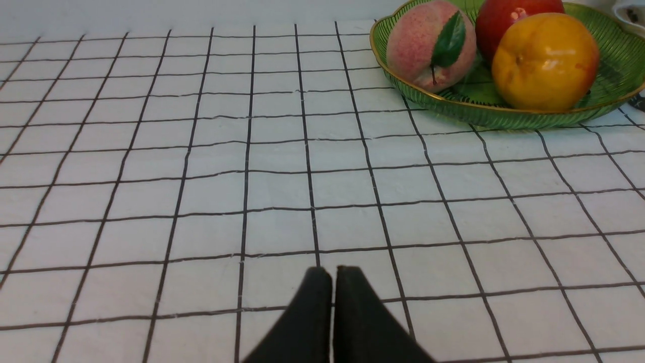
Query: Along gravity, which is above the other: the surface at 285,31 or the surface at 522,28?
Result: The surface at 522,28.
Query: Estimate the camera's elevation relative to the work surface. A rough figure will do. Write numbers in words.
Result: Two hundred twenty-six millimetres.
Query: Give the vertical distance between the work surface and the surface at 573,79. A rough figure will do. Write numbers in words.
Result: Fifty-six millimetres.
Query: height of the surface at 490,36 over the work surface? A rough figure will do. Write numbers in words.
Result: Forty-five millimetres.
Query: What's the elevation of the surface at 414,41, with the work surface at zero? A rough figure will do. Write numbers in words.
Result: Sixty-one millimetres.
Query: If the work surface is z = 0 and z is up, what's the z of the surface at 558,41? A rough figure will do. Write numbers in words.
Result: Seventy-eight millimetres.
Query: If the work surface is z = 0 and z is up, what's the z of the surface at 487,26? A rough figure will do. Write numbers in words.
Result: Fifty-two millimetres.
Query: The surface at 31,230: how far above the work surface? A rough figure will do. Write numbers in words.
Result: Zero millimetres.
